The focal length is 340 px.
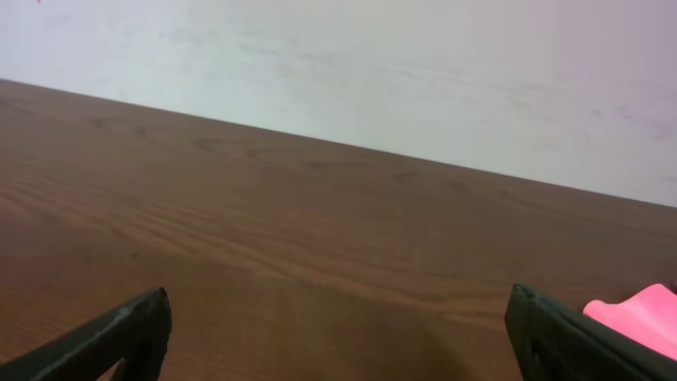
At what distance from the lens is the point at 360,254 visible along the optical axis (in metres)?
0.371

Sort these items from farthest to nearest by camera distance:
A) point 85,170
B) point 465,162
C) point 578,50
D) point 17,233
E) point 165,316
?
point 465,162, point 578,50, point 85,170, point 17,233, point 165,316

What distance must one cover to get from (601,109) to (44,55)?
3.240 feet

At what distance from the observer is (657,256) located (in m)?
0.432

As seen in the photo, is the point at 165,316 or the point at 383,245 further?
the point at 383,245

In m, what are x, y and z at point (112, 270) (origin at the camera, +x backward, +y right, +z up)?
(-0.313, -0.205, -0.075)

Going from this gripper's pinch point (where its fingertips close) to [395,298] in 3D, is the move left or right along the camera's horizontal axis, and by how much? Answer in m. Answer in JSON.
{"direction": "right", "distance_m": 0.056}

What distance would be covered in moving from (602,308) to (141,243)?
45.1 cm

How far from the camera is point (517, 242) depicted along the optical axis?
1.386 ft

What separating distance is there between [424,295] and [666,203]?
51.6cm

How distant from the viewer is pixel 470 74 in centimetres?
52.6

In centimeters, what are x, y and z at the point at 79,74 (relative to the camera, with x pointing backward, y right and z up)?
(-66.5, -50.0, 22.4)

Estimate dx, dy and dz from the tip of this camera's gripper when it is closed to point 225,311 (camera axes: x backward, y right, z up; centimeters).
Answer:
(-19.4, -9.2, -6.9)

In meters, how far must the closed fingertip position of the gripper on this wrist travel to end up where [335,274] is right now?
0.252

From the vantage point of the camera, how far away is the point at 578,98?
1.679 feet

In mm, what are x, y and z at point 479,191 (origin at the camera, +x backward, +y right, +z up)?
(-529, 223, -3)

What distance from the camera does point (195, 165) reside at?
49.6 cm

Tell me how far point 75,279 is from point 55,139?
0.332 meters

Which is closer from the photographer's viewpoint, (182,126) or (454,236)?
(454,236)

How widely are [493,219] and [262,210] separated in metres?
0.307

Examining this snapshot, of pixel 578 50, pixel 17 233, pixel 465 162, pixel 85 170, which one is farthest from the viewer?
pixel 465 162

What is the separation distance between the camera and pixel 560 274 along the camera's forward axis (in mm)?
380

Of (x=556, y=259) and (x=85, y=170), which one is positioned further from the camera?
(x=85, y=170)

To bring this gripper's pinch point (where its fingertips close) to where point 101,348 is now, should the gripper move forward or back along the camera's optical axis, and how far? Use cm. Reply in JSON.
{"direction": "back", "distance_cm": 2.6}

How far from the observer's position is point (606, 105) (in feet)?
1.669

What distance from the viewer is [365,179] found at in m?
0.517

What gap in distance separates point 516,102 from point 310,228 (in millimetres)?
383
